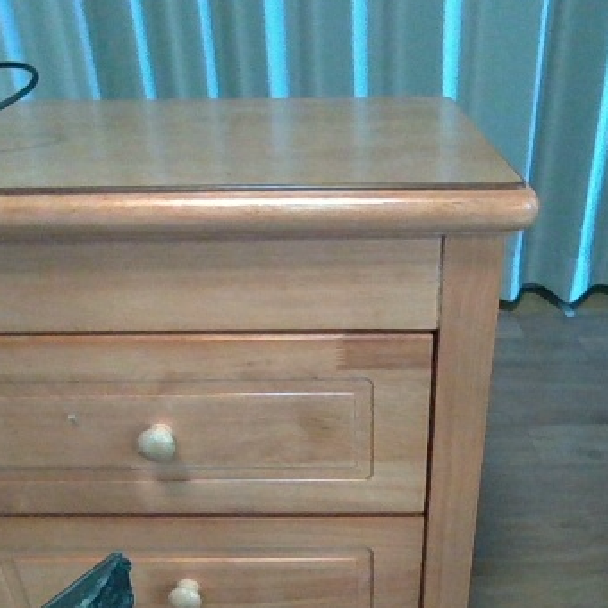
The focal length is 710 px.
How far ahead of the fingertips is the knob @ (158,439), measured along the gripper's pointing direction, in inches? 12.8 in
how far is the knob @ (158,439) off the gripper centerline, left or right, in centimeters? 13.8 cm left
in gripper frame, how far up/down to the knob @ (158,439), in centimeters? 18.4 cm down
